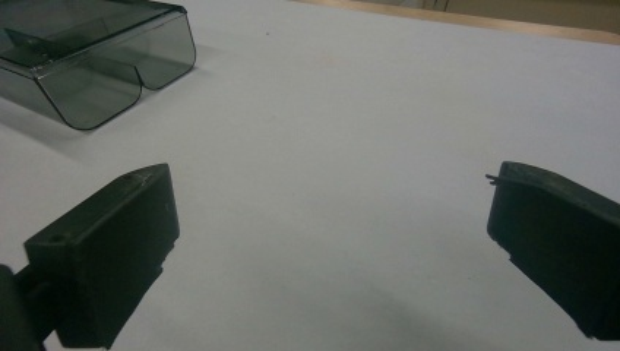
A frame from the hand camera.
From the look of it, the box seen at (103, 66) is 0.214 metres from the camera.
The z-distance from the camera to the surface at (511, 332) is 0.114 metres.
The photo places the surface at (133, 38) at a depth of 0.226 metres.
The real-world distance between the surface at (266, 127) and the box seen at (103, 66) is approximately 0.119 metres.
